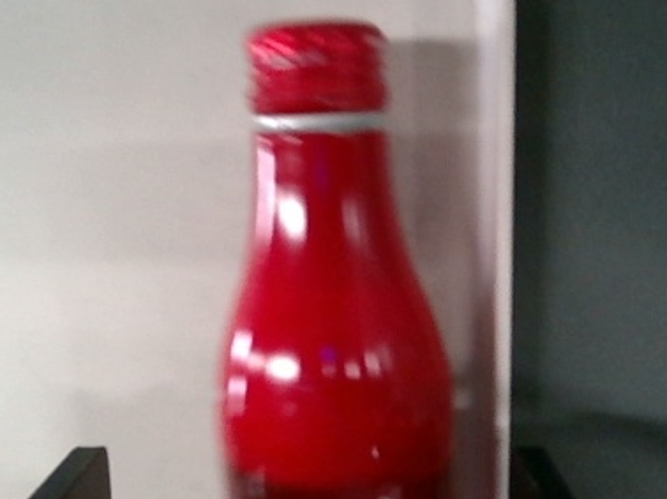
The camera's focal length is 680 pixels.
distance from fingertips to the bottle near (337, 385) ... 1 in
